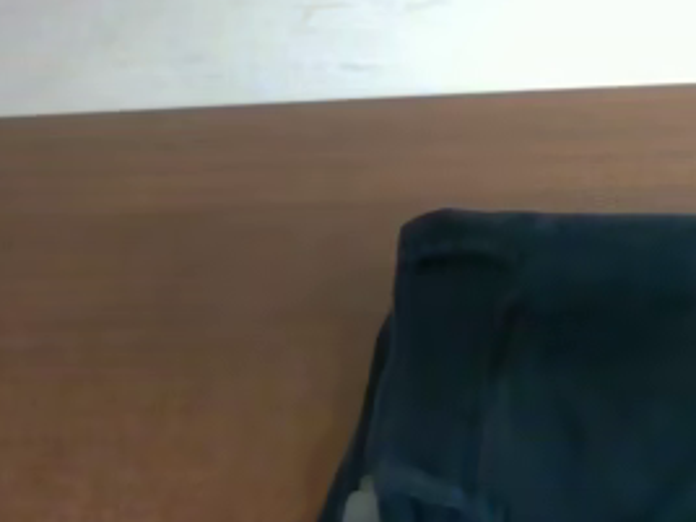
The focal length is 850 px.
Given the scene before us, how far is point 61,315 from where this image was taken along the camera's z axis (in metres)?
0.43

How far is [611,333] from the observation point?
378 millimetres

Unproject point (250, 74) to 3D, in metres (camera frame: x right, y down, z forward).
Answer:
(-0.072, -0.139, 0.619)

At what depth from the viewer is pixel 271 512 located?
31.5 cm

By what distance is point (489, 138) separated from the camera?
0.55m

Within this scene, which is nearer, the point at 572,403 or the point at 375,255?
the point at 572,403

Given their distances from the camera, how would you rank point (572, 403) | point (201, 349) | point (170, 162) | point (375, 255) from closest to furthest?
point (572, 403), point (201, 349), point (375, 255), point (170, 162)

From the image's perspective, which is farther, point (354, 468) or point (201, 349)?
point (201, 349)

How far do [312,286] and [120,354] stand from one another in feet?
0.32

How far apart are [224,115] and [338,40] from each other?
0.10 metres

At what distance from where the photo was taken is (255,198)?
0.51 meters

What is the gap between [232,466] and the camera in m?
0.34

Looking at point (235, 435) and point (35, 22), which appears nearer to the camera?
point (235, 435)

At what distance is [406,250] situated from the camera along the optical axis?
1.397 feet

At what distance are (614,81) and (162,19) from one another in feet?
1.09

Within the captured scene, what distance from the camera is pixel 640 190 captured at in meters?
0.48

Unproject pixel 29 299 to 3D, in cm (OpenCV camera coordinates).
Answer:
(-16.4, 2.0, 44.2)

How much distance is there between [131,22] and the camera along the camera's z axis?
603 millimetres

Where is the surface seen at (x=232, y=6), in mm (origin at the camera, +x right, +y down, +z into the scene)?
(-82, -181, 592)

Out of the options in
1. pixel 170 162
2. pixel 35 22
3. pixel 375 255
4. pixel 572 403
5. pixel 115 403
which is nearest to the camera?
pixel 572 403

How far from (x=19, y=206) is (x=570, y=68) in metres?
0.39

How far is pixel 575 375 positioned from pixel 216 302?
177 mm

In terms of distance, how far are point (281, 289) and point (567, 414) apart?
0.16 metres
